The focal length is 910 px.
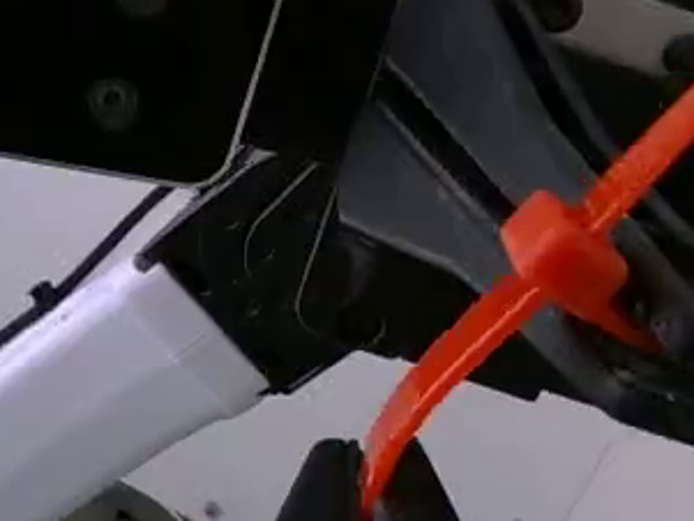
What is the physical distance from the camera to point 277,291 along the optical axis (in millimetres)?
245

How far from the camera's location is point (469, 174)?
108 millimetres

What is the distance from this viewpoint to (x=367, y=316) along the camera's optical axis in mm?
155

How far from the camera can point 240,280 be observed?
0.246m

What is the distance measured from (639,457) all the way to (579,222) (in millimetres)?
800

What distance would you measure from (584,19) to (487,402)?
30.66 inches

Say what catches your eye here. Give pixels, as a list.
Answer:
- strap (423, 388)

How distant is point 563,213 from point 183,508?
878 mm

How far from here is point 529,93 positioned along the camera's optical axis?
0.099 meters

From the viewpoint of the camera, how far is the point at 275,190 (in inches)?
9.22

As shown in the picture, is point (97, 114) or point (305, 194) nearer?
point (97, 114)

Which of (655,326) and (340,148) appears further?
(340,148)

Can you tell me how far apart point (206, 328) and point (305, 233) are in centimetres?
4.1

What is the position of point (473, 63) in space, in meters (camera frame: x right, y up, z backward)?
(0.016, 0.024, -0.109)

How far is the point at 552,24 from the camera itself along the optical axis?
0.125 metres

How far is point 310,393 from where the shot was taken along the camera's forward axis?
2.881ft

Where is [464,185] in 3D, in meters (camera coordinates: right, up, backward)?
(0.014, 0.009, -0.106)

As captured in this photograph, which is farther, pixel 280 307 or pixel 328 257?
pixel 280 307
